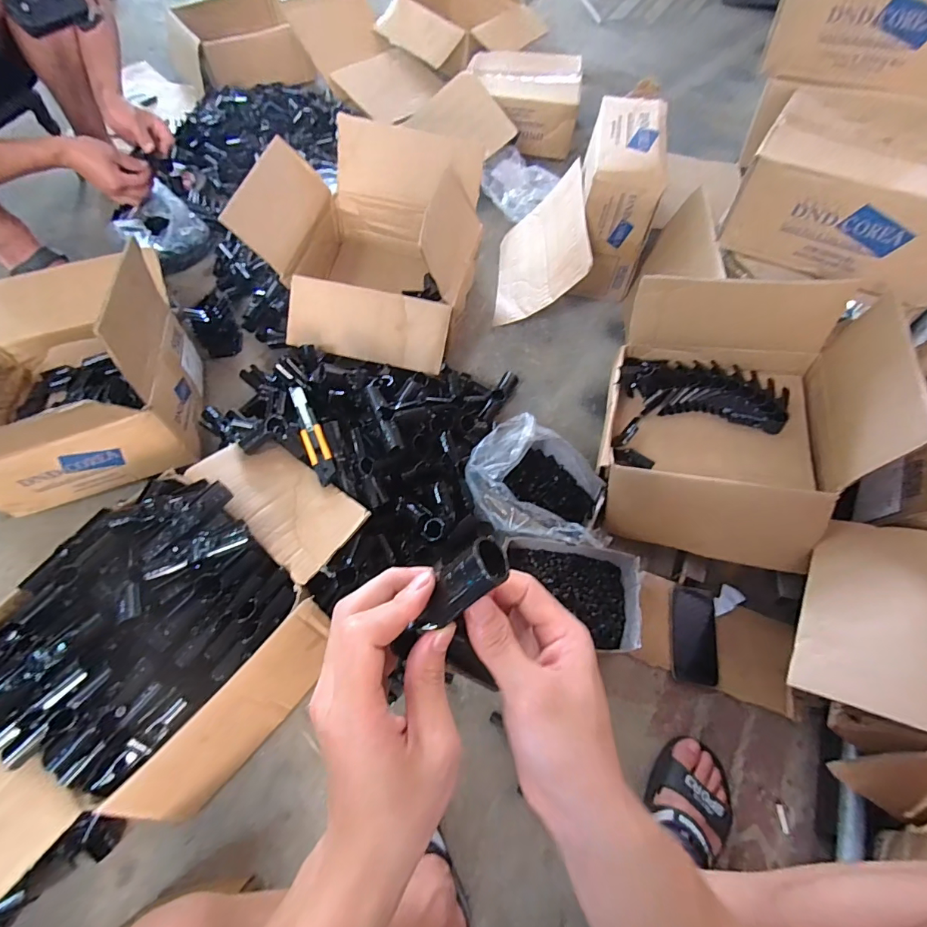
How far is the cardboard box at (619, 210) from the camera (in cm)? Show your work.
Edge pixels: (630, 96), (614, 300)
True size ~ 45.4 cm
Size in pixels = sqrt((630 - 614)**2 + (300 - 96)**2) = 205 px
Focal length ~ 450 px
Depth = focal length * true size / size in pixels = 450 * 45.4 / 205 = 99.7 cm
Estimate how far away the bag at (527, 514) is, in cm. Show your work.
Edge pixels: (466, 483), (602, 483)
True size ~ 23.2 cm
Size in pixels = 602 - 466 = 136 px
Depth = focal length * true size / size in pixels = 450 * 23.2 / 136 = 76.8 cm
